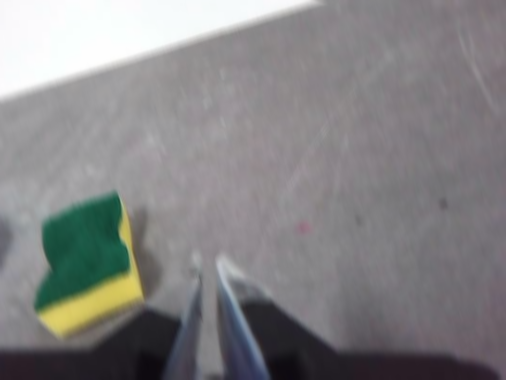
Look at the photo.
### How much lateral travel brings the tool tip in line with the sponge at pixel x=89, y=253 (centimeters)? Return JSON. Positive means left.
{"left_cm": 8.4}

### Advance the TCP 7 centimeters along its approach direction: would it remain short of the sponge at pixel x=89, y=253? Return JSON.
{"answer": true}

